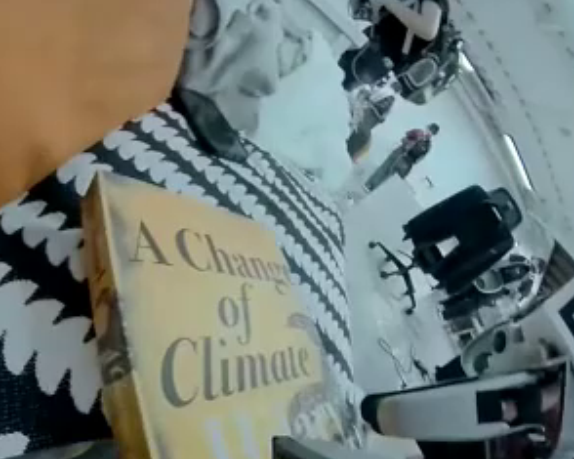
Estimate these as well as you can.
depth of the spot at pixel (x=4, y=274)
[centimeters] roughly 10 centimeters
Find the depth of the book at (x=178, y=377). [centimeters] roughly 11 centimeters
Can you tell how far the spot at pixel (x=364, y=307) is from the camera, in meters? roughly 1.64 meters
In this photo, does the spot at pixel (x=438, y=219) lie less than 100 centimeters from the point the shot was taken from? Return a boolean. false
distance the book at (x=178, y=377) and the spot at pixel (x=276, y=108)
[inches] roughly 20 inches
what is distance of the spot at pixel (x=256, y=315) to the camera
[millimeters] roughly 178 millimeters
